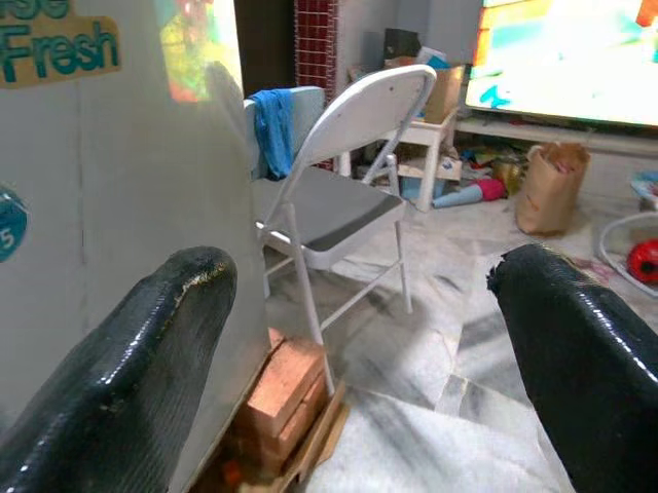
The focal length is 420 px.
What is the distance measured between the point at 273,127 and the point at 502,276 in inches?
39.93

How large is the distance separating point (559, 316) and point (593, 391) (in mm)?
14

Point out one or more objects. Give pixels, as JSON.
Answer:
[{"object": "white folding chair", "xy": [350, 195]}]

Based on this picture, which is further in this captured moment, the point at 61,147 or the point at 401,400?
the point at 401,400

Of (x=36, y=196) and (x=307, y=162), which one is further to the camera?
(x=307, y=162)

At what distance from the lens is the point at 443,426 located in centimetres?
95.1

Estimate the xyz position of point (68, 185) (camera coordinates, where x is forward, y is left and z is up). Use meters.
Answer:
(0.352, 0.219, 0.048)

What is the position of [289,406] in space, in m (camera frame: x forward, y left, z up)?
(0.802, 0.073, -0.318)

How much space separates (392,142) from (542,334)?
1.025m

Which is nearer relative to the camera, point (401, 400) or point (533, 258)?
point (533, 258)

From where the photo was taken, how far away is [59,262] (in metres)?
0.353

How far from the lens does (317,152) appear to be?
75.2 centimetres

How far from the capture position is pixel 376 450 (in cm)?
90.3

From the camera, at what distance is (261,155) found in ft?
3.553

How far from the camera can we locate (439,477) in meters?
0.854

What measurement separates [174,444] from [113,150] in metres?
0.385

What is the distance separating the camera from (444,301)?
1343 mm

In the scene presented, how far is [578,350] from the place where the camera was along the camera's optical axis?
71 millimetres
